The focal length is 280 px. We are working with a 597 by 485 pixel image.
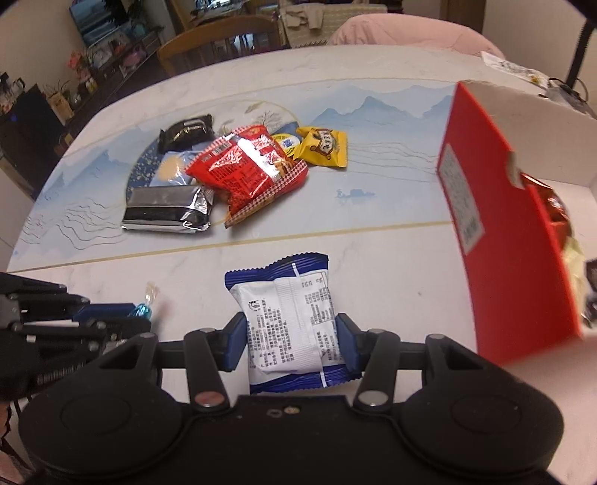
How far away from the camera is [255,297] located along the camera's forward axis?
0.148 m

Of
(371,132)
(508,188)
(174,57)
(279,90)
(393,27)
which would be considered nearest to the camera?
(508,188)

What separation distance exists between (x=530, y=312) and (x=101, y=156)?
1.941ft

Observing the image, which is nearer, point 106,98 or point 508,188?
point 508,188

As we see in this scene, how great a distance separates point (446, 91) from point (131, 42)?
164.37 inches

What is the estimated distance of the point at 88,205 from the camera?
0.328m

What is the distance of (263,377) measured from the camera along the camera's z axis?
0.436 feet

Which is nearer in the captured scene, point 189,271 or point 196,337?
point 196,337

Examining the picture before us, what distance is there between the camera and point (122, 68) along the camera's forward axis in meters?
2.362

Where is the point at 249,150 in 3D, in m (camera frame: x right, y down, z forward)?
(-0.043, -0.101, 0.254)

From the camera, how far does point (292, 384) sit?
131mm

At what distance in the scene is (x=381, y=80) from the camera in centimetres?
36.5

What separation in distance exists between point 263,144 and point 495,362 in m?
0.272

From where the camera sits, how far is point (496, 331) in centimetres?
14.8

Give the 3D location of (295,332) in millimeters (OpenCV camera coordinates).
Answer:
(1, 39, 138)

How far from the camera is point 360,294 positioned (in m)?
0.211

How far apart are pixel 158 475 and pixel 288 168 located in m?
0.250

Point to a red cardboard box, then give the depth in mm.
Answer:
[500, 231], 146 mm
